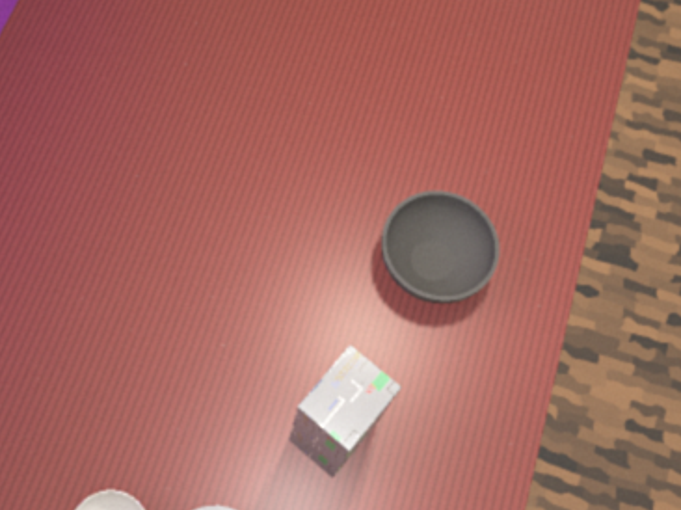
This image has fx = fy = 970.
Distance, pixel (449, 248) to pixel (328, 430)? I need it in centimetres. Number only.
36.5
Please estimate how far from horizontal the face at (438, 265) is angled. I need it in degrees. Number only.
0
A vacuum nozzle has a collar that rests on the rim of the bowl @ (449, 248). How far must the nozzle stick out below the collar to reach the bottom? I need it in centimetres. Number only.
5.6
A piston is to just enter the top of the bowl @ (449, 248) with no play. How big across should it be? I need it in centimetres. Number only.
13.1
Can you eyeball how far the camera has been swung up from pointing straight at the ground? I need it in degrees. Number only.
21
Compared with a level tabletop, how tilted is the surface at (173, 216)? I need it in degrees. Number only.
0
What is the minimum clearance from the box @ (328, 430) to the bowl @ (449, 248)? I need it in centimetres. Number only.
13.4
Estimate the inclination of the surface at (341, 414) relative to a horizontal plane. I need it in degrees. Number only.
0
